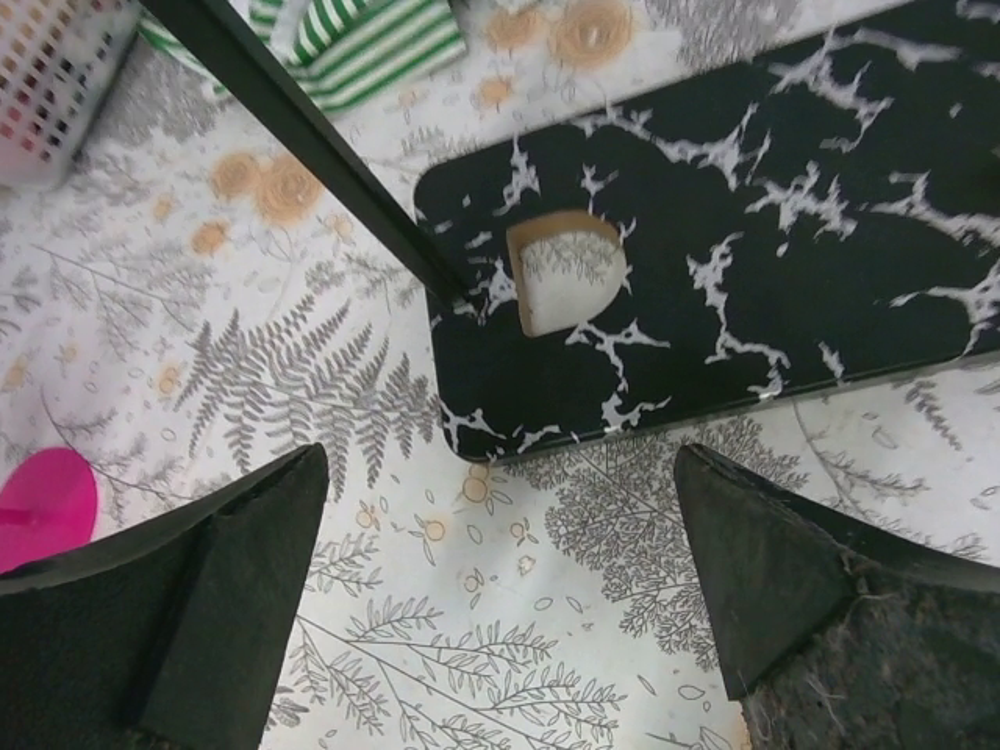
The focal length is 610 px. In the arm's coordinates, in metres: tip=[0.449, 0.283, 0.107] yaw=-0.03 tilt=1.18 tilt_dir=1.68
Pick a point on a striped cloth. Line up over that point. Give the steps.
Striped cloth: pixel (355, 47)
Where the gripper would land: (582, 498)
Error right in the picture ≈ -0.104 m
Error up in the picture ≈ 0.226 m
Picture right, in the arm's axes = (cos(yaw), sin(yaw)) = (cos(-0.03), sin(-0.03)) = (1.000, -0.030)
Picture up, in the arm's axes = (-sin(yaw), cos(yaw)) = (0.030, 1.000)
Move = error right · picture right + error up · picture up = -0.104 · (1.000, -0.030) + 0.226 · (0.030, 1.000) = (-0.097, 0.229) m
New position = tip + move = (0.449, 0.283) + (-0.097, 0.229) = (0.352, 0.512) m
Distance to move = √((-0.097)² + 0.229²) = 0.249 m
Lined up before the move (within 0.02 m)? 0.249 ≥ 0.02, so no
